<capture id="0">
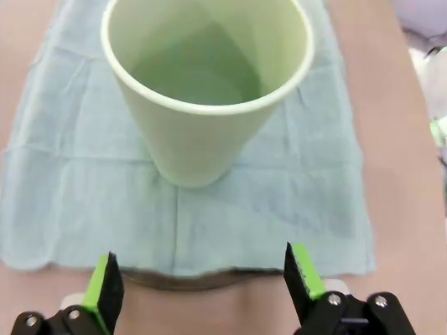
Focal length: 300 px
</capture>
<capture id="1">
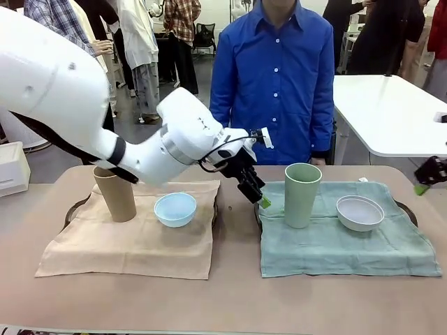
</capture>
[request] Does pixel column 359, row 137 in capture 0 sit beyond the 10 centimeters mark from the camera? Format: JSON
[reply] {"result": true}
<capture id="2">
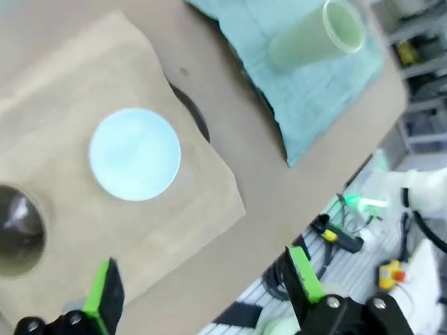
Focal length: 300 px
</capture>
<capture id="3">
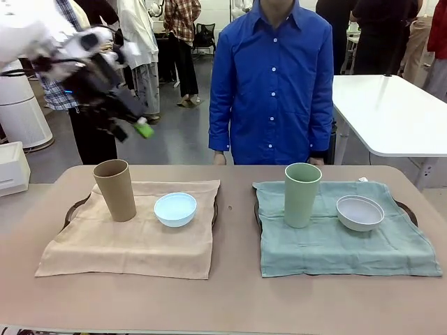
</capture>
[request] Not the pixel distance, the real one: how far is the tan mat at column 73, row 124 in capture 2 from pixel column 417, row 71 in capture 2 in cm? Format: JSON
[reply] {"result_cm": 220.7}
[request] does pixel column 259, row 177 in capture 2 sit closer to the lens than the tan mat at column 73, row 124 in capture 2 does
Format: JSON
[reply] {"result": false}
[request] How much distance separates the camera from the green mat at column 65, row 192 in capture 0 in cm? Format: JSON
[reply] {"result_cm": 24.0}
